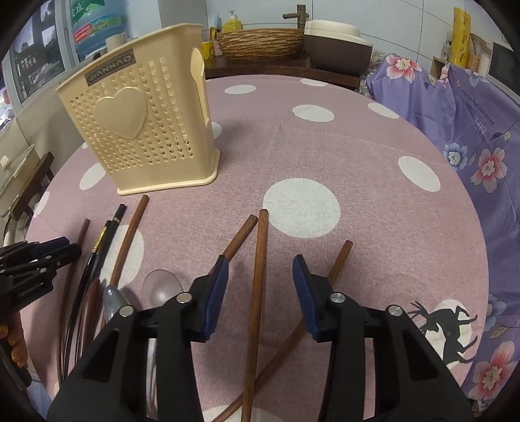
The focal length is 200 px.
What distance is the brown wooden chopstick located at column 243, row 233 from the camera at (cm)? 15.8
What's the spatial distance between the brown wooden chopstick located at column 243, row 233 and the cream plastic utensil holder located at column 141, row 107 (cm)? 13.3
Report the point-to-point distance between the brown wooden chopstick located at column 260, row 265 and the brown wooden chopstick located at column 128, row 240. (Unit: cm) 12.6
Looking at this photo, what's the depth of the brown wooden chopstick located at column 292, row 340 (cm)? 10.9
